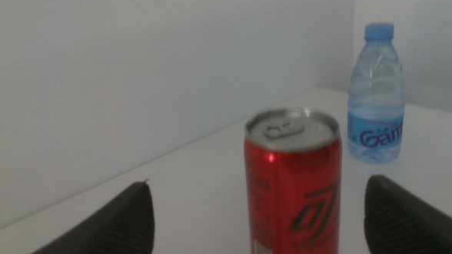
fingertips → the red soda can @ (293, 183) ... 100 mm
